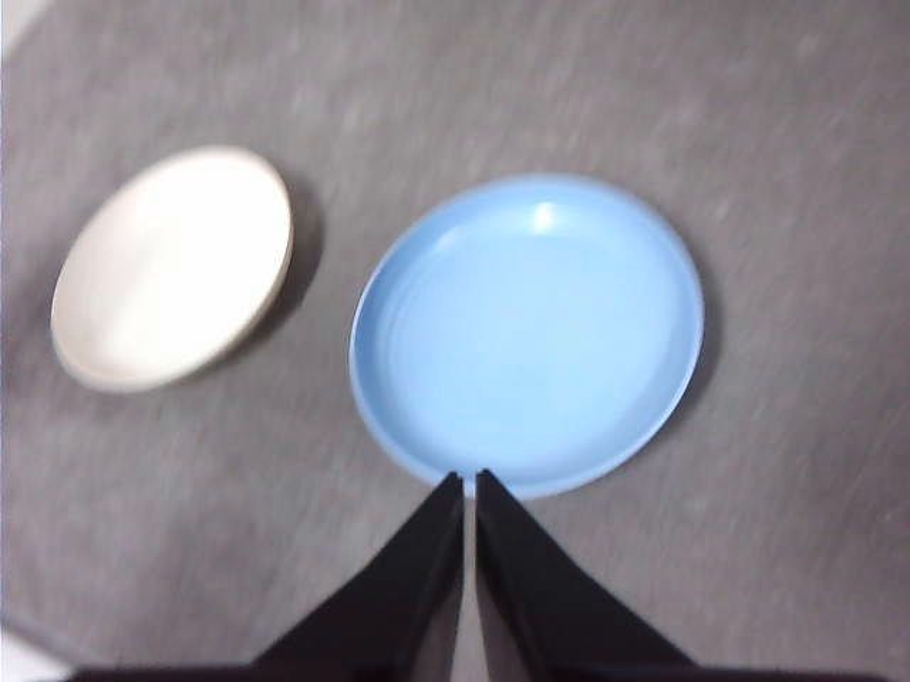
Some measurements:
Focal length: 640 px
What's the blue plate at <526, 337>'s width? 19.9cm
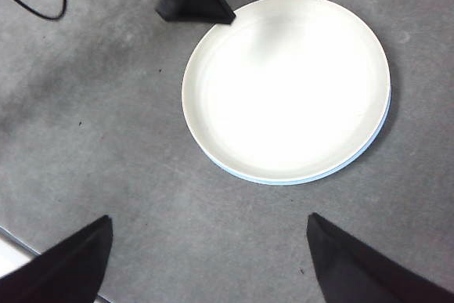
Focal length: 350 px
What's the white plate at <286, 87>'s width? 20.3cm
